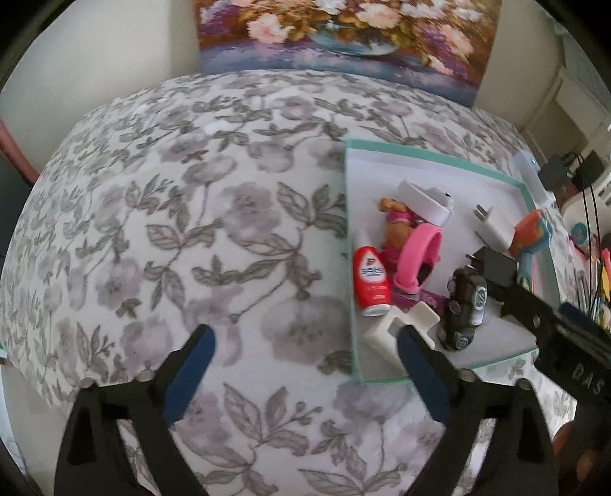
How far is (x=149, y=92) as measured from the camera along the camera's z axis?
1.138 ft

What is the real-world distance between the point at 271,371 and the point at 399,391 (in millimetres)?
108

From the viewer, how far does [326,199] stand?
229 mm

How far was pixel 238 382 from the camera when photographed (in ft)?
0.547

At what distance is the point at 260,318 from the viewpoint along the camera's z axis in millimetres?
186

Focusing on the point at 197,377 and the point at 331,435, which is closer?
the point at 197,377

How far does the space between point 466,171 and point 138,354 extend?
1.395 ft

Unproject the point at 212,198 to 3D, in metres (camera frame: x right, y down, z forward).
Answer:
(-0.097, -0.068, 0.229)

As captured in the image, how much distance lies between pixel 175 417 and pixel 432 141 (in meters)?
0.390

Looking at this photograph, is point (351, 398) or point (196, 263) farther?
point (196, 263)

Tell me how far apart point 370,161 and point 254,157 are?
13.4 cm

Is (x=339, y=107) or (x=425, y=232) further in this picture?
(x=339, y=107)

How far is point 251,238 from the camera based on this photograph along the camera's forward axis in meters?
0.212

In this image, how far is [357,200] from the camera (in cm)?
22.6

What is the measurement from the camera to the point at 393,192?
0.758 feet

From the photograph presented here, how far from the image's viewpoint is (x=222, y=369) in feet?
0.557

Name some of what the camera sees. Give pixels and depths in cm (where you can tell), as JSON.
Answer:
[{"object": "bottle", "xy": [370, 282], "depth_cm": 16.5}, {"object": "bed", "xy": [172, 229], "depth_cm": 21.6}, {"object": "white block", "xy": [397, 332]}]

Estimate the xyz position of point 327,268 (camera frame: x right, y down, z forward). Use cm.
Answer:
(2.0, 0.5, 20.3)
